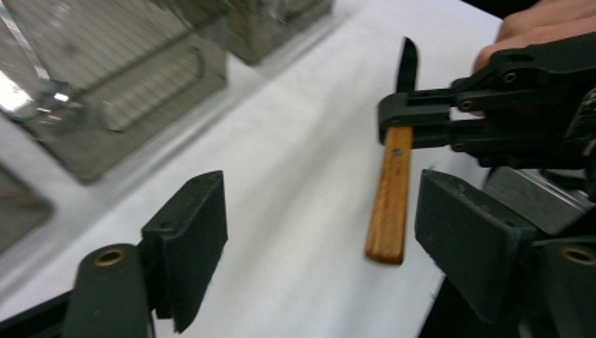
Query: Would the wooden handle make it through a 2.7 centimetres-wide passage? Write 1 for yes and 0 for no.
Result: 1
Query: How much distance separates the camera from the wooden handle, in centimetres?
Result: Roughly 13.4 centimetres.
